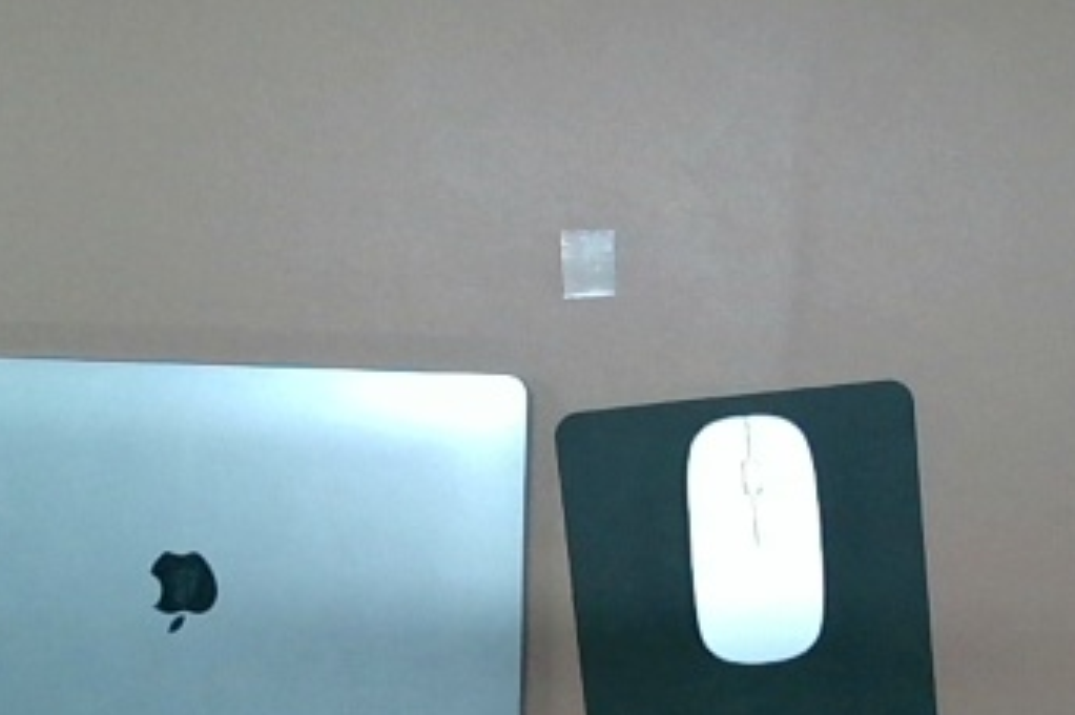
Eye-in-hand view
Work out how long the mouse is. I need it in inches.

about 4.5 in

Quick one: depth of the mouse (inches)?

about 22.0 in

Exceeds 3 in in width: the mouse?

no

